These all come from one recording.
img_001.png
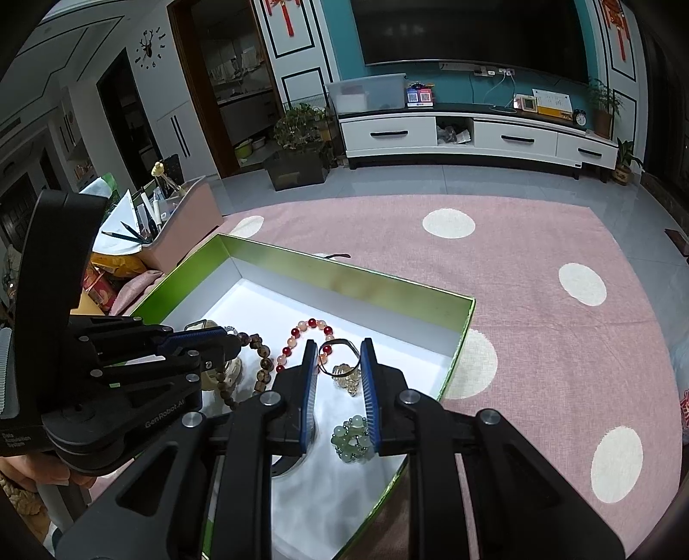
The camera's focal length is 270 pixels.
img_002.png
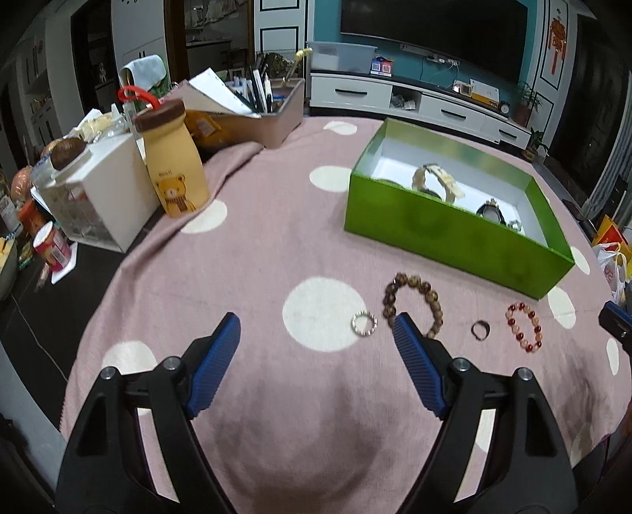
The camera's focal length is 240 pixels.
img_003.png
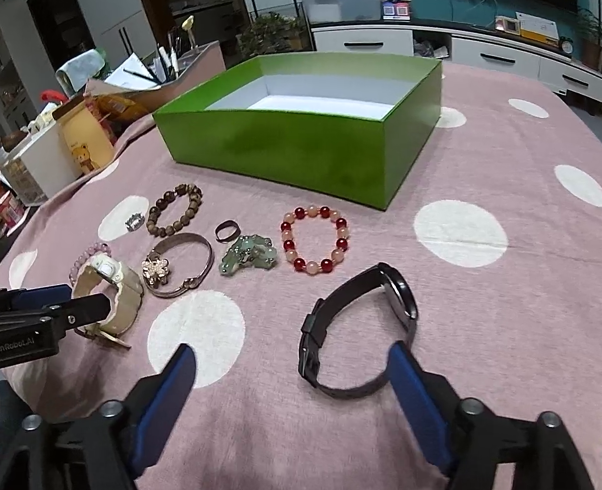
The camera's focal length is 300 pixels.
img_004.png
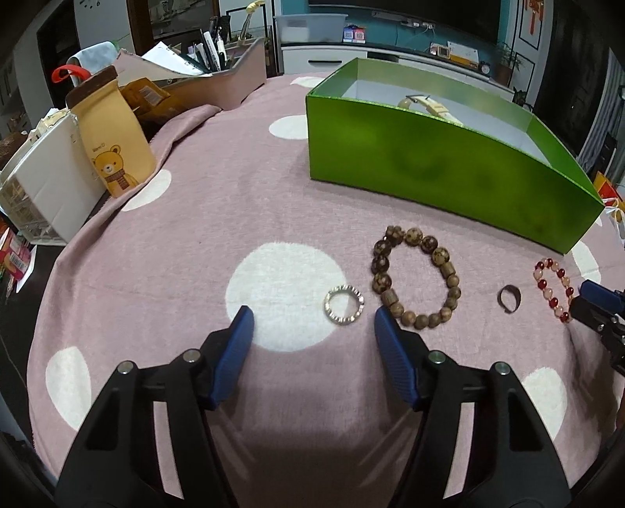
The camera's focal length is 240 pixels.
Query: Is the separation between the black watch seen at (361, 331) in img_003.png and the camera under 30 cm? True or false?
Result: True
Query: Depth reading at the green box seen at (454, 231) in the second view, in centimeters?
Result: I'd say 20.4 cm.
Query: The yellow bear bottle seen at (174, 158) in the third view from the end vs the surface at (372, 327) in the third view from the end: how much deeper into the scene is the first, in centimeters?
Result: My estimate is 3.3 cm.
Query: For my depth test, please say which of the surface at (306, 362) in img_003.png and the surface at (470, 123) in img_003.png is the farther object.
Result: That's the surface at (470, 123) in img_003.png.
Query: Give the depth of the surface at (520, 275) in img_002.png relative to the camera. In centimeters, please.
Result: I'd estimate 19.6 cm.
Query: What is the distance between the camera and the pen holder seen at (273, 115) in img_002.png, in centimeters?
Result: About 34.8 cm from the camera.
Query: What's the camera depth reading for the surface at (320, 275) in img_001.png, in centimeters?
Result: Roughly 21.8 cm from the viewpoint.
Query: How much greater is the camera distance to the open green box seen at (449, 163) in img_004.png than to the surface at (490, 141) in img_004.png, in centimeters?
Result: Around 2.8 cm, I think.
